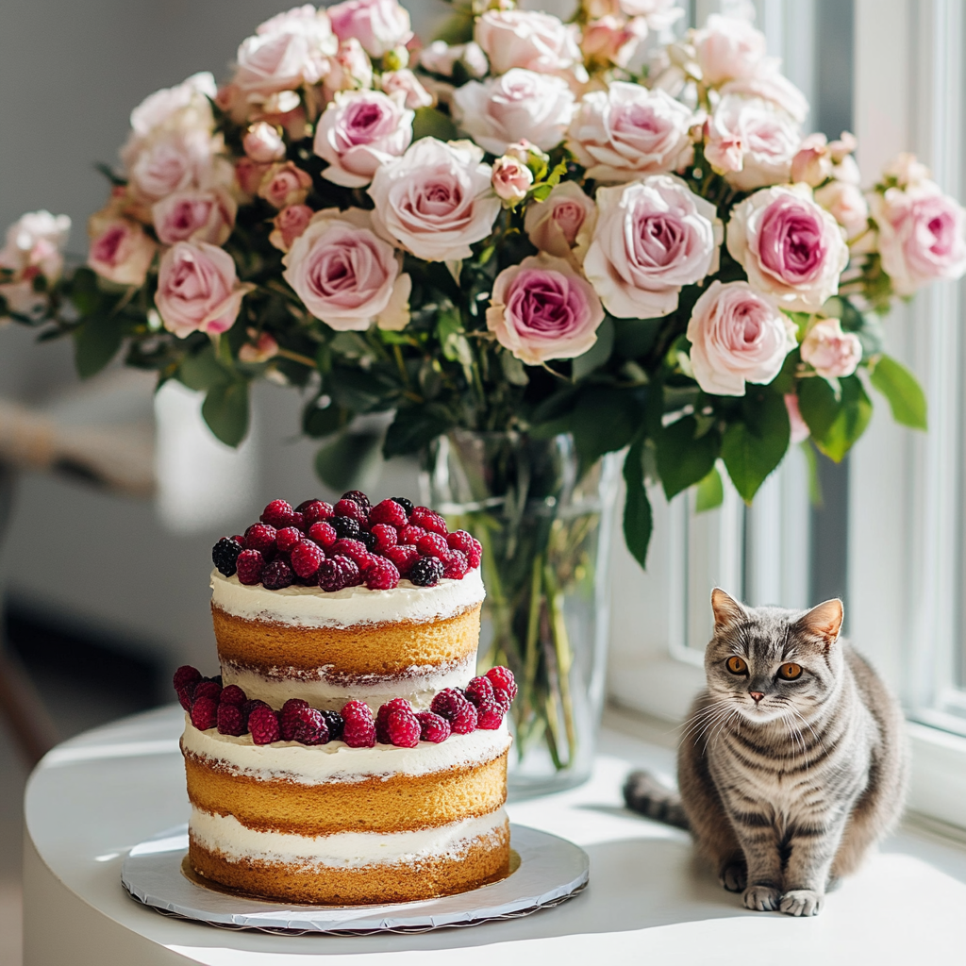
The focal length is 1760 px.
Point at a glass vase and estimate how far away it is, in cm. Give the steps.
Location: (536, 587)
Edges: (510, 433), (571, 787)
Apparent span = √((571 - 510)² + (787 - 433)²) = 359 px
True span ≈ 26.1 cm
Depth = focal length × true span / apparent span = 1760 × 26.1 / 359 = 128.0 cm
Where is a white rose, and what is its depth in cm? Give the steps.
Location: (650, 245)
Edges: (609, 312), (687, 186)
Apparent span = √((687 - 609)² + (312 - 186)²) = 148 px
True span ≈ 9.1 cm
Depth = focal length × true span / apparent span = 1760 × 9.1 / 148 = 108.2 cm
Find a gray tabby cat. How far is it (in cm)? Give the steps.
Location: (783, 757)
Edges: (777, 907), (792, 611)
Apparent span = √((792 - 777)² + (907 - 611)²) = 296 px
True span ≈ 18.1 cm
Depth = focal length × true span / apparent span = 1760 × 18.1 / 296 = 107.6 cm
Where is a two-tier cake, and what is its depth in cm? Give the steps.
Location: (346, 712)
Edges: (346, 494), (352, 903)
Apparent span = √((352 - 346)² + (903 - 494)²) = 409 px
True span ≈ 24.1 cm
Depth = focal length × true span / apparent span = 1760 × 24.1 / 409 = 103.7 cm
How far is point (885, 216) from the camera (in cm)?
119.0
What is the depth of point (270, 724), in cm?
101.2
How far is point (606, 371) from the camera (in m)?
1.204
